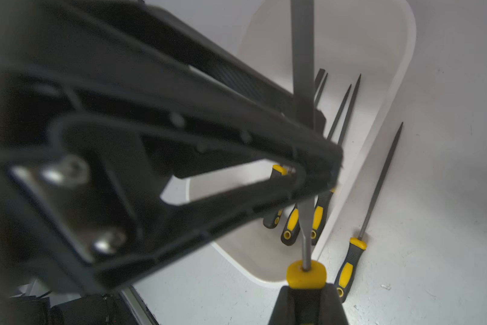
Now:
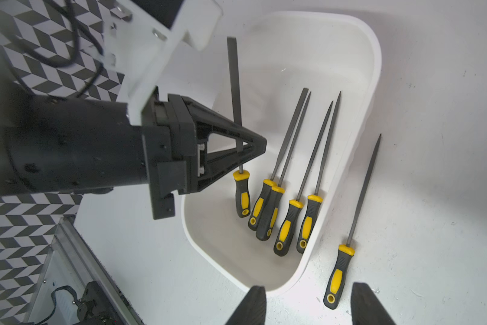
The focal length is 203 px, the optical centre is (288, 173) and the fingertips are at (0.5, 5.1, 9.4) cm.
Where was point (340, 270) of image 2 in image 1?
[350, 263]
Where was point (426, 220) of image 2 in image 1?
[446, 218]
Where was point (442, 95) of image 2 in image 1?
[474, 82]
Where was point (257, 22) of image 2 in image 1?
out of view
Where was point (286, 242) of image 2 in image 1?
[294, 232]
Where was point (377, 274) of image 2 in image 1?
[389, 270]
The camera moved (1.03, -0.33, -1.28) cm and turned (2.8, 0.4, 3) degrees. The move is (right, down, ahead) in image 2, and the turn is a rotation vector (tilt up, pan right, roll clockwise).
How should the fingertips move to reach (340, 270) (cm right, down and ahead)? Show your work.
In image 1: (350, 263)
Lens distortion: small
With the camera's turn undone = (350, 263) rotated by (-2.8, -0.4, -3) degrees = (355, 271)
Parallax in x = 355 - 340 = 15 px
Pixels from centre = 355 - 288 = 67 px
Depth = (focal length × move right - pixels from centre × move ahead) / parallax = (203 × 1.03 - 67 × (-1.28)) / 15 = (209.09 - (-85.76)) / 15 = 294.85 / 15 = 19.7 cm
Right of the camera ≈ 4.9 cm
Down from the camera ≈ 8.7 cm
From the fingertips = (right, down, depth) - fingertips = (4.9, 8.7, 19.7) - (0.5, 5.1, 9.4) = (4.4, 3.6, 10.3) cm
Between the fingers? no
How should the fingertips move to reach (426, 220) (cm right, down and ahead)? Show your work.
In image 1: (446, 218)
Lens distortion: small
With the camera's turn undone = (446, 218) rotated by (-2.8, -0.4, -3) degrees = (448, 220)
Parallax in x = 448 - 426 = 22 px
Pixels from centre = 448 - 288 = 160 px
Depth = (focal length × move right - pixels from centre × move ahead) / parallax = (203 × 1.03 - 160 × (-1.28)) / 22 = (209.09 - (-204.8)) / 22 = 413.89 / 22 = 18.8 cm
Right of the camera ≈ 12.7 cm
Down from the camera ≈ 4.0 cm
From the fingertips = (right, down, depth) - fingertips = (12.7, 4.0, 18.8) - (0.5, 5.1, 9.4) = (12.2, -1.1, 9.4) cm
Between the fingers? no
